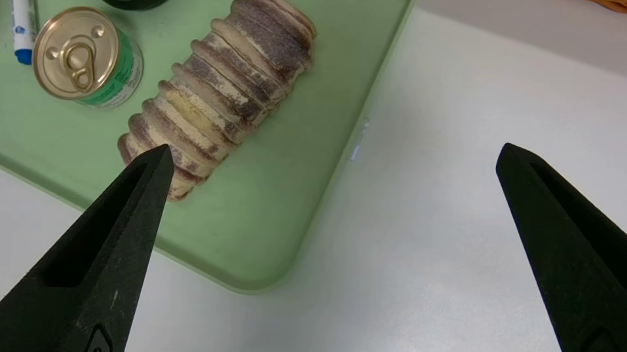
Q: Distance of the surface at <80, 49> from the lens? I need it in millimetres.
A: The surface at <80, 49> sits 285 millimetres from the camera.
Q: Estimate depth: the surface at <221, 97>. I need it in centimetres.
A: The camera is separated from the surface at <221, 97> by 25.9 centimetres.
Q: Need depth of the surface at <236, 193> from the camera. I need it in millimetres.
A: The surface at <236, 193> is at a depth of 293 millimetres.
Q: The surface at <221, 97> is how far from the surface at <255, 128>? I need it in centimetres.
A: As the crow flies, the surface at <255, 128> to the surface at <221, 97> is 3.5 centimetres.
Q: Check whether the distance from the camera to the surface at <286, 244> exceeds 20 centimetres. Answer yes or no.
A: yes
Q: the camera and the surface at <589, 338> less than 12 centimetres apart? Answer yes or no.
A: yes
